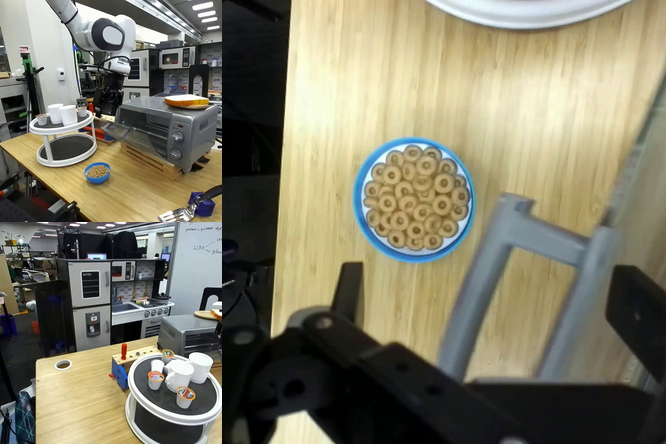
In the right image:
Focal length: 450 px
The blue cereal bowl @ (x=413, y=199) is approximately 0.10 metres in width.
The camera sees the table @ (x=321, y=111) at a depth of 0.41 metres.
